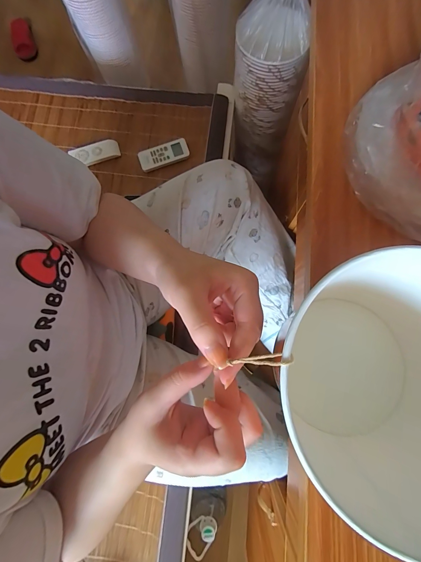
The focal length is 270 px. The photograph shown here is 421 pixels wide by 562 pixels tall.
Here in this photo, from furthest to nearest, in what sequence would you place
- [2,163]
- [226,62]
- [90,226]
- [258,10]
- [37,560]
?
[226,62] → [258,10] → [90,226] → [37,560] → [2,163]

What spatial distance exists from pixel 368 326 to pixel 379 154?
183mm

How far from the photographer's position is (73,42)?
1.35 metres

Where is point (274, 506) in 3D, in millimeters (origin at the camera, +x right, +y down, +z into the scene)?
(117, 406, 497)

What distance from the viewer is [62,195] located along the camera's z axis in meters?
0.29

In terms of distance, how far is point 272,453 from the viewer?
18.42 inches

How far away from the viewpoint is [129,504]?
1.901ft

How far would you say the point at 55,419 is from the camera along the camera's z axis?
10.87 inches

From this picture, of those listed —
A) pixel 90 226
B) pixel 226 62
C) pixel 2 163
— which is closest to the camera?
pixel 2 163

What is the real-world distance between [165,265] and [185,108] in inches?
26.32

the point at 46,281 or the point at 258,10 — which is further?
the point at 258,10

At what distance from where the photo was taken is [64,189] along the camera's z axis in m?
0.29

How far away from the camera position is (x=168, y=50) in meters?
1.35

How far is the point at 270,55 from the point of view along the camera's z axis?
53.7 cm

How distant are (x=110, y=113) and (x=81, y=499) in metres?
0.84

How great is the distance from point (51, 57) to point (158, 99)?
3.684 ft

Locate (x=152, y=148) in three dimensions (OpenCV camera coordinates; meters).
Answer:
(-0.150, -0.349, 0.693)

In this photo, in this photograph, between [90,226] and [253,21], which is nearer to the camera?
[90,226]

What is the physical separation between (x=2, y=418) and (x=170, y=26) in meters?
1.76

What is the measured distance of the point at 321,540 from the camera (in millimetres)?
253

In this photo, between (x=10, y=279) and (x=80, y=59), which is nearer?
(x=10, y=279)

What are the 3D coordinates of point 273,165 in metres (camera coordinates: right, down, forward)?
(0.223, -0.405, 0.906)

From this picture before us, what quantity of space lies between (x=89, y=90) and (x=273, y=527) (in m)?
1.10
